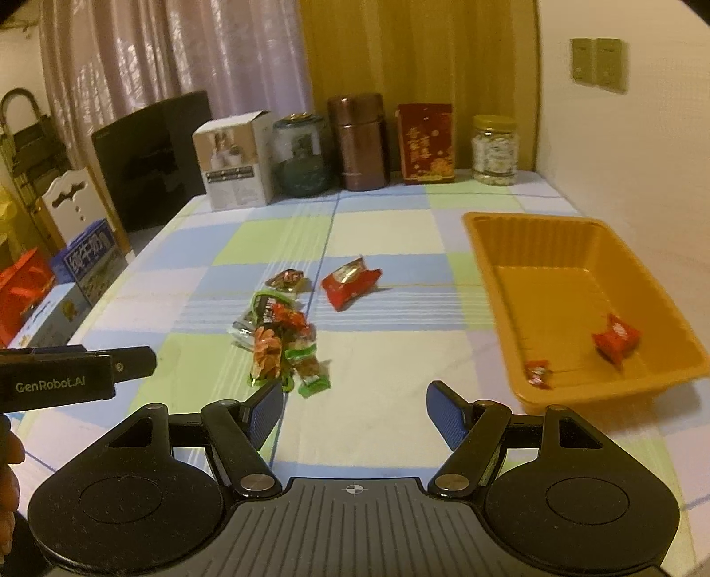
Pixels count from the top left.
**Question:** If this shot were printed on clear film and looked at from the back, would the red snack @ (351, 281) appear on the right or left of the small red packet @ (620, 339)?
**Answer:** Right

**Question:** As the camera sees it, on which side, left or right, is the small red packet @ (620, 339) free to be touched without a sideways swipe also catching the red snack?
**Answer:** Right

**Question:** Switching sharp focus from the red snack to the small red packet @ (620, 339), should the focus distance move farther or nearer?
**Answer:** Nearer

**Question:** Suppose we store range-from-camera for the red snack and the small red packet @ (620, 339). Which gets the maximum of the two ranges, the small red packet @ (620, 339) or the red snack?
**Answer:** The red snack

